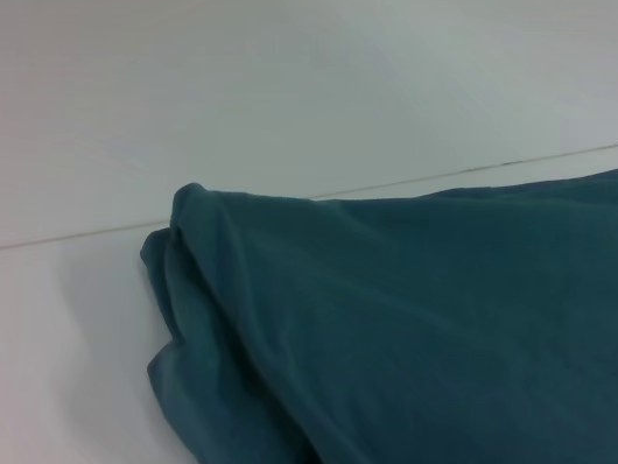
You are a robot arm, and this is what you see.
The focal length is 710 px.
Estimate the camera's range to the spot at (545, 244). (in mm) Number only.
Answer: 354
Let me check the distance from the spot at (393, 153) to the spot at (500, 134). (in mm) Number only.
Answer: 87
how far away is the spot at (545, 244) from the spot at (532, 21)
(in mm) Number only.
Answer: 395
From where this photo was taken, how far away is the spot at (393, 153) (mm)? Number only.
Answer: 437
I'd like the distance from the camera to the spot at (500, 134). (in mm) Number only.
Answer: 478
